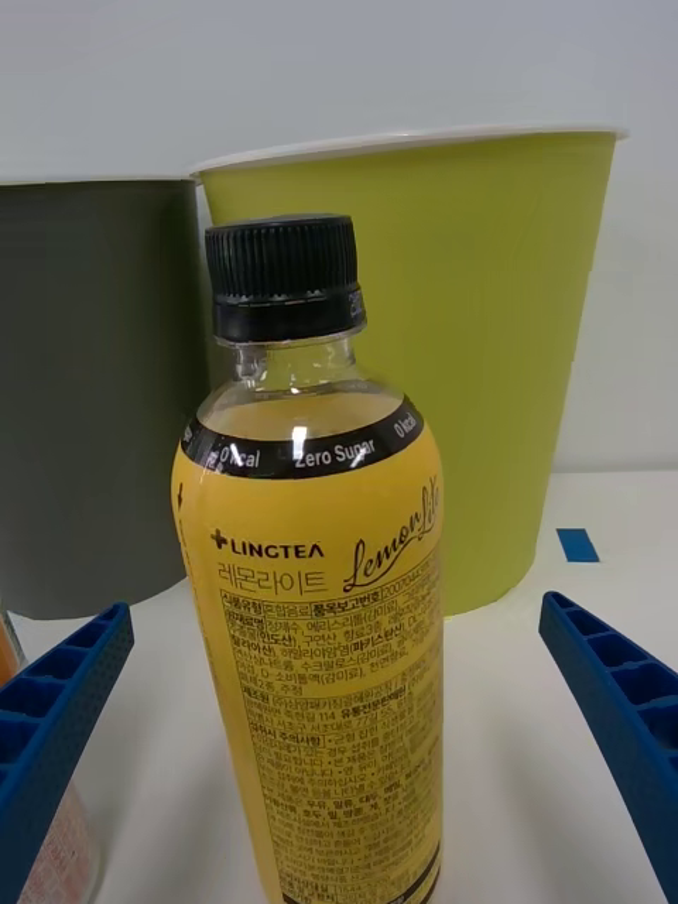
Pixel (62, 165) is 24.9 centimetres above the table.
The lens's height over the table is 21.0 centimetres.
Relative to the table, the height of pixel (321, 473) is 16.5 centimetres.
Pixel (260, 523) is 15.7 centimetres above the table.
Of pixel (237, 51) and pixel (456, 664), pixel (237, 51) is higher.
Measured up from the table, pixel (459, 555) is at 4.1 centimetres.
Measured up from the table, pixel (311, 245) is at 20.3 centimetres.
